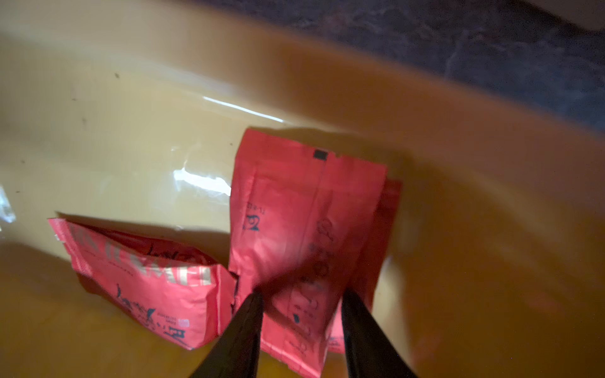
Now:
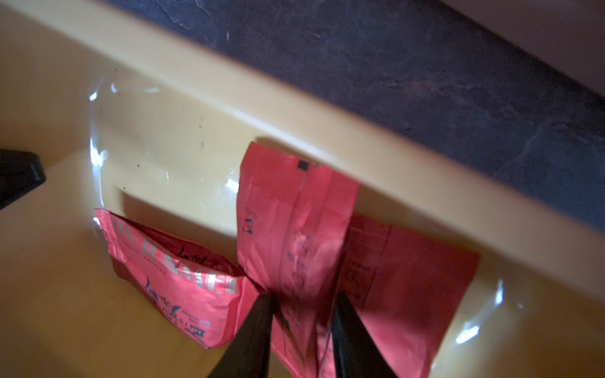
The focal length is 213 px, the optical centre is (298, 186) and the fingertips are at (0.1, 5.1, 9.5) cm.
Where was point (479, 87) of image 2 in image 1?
[392, 9]
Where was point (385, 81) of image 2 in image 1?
[298, 22]
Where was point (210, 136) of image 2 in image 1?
[89, 108]
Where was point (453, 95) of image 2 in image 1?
[368, 24]
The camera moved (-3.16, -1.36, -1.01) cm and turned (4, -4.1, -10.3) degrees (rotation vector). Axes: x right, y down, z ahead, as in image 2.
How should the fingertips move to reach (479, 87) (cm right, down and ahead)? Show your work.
In image 1: (392, 9)
Lens distortion: small
With the camera's turn undone = (392, 9) rotated by (-4, 4.1, 10.3) degrees = (434, 47)
Parallax in x = 434 - 479 = -45 px
Pixels from centre = 434 - 298 = 136 px
Depth = (focal length * move right - pixels from centre * move ahead) / parallax = (213 * (-3.16) - 136 * (-1.01)) / (-45) = (-673.08 - (-137.36)) / (-45) = -535.72 / (-45) = 11.9 cm
Right of the camera ~ 10.2 cm
Down from the camera ~ -5.2 cm
From the fingertips = (right, down, depth) - fingertips = (10.2, -5.2, 11.9) - (0.1, 5.1, 9.5) = (10.1, -10.3, 2.4) cm
If I closed now, would that point be between the fingertips? no
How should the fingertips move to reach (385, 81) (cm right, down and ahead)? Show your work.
In image 1: (298, 22)
Lens distortion: small
With the camera's turn undone = (298, 22) rotated by (-4, 4.1, 10.3) degrees = (340, 47)
Parallax in x = 340 - 385 = -45 px
Pixels from centre = 340 - 298 = 42 px
Depth = (focal length * move right - pixels from centre * move ahead) / parallax = (213 * (-3.16) - 42 * (-1.01)) / (-45) = (-673.08 - (-42.42)) / (-45) = -630.66 / (-45) = 14.0 cm
Right of the camera ~ 5.7 cm
Down from the camera ~ -6.4 cm
From the fingertips = (right, down, depth) - fingertips = (5.7, -6.4, 14.0) - (0.1, 5.1, 9.5) = (5.6, -11.5, 4.5) cm
If I closed now, would that point be between the fingertips? no
